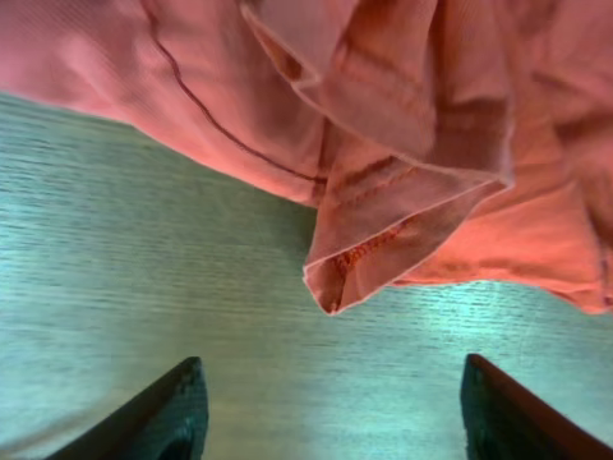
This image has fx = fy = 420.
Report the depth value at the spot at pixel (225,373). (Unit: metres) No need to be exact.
approximately 0.19 m

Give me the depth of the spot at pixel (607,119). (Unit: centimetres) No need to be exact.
approximately 13 cm

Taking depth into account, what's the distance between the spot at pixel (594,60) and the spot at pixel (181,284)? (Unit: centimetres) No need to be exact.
approximately 16 cm

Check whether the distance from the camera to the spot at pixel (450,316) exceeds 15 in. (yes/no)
no

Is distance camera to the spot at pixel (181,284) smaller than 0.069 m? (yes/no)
no

